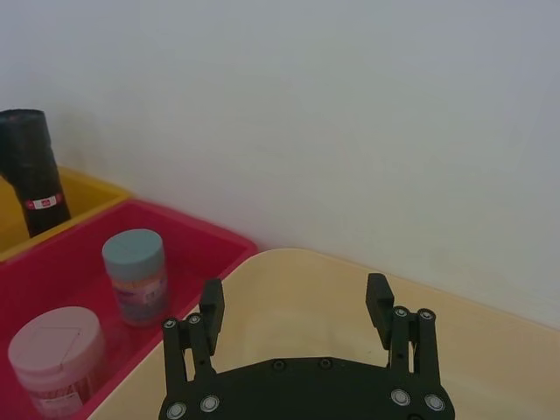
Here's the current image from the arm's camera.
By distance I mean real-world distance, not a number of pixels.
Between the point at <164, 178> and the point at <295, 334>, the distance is 21.6 centimeters.
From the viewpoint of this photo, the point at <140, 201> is 39.3 centimeters away.
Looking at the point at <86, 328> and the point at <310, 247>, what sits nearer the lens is the point at <86, 328>.
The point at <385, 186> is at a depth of 26.6 centimeters.
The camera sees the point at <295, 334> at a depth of 32.2 centimeters.
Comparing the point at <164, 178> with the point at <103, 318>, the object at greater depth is the point at <164, 178>.
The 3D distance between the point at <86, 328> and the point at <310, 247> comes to 19.1 centimeters.
